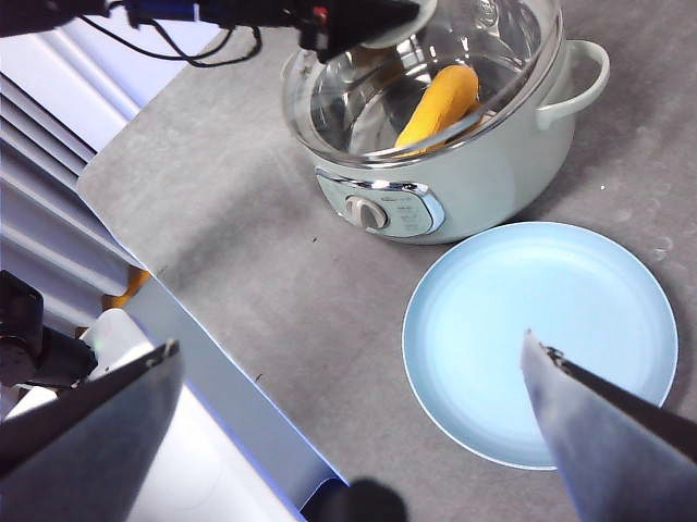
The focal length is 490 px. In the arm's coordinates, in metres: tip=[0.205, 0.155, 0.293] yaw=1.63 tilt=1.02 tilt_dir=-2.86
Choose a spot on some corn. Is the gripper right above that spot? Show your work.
Corn: at (438, 103)
Going straight down, the gripper lands at: (485, 510)
Error right in the picture ≈ 0.015 m, after correcting for the viewing angle (in raw pixels, the point is left of the landing spot)
Error up in the picture ≈ 0.324 m
Picture right, in the arm's axes = (cos(yaw), sin(yaw)) = (cos(1.63), sin(1.63)) = (-0.059, 0.998)
Picture up, in the arm's axes = (-sin(yaw), cos(yaw)) = (-0.998, -0.059)
Move = error right · picture right + error up · picture up = 0.015 · (-0.059, 0.998) + 0.324 · (-0.998, -0.059) = (-0.324, -0.004) m
Goal = tip + move = (0.205, 0.155) + (-0.324, -0.004) = (-0.119, 0.151) m
Length of the move = √((-0.324)² + (-0.004)²) = 0.324 m
Lined up (within 0.02 m)? 0.324 ≥ 0.02, so no
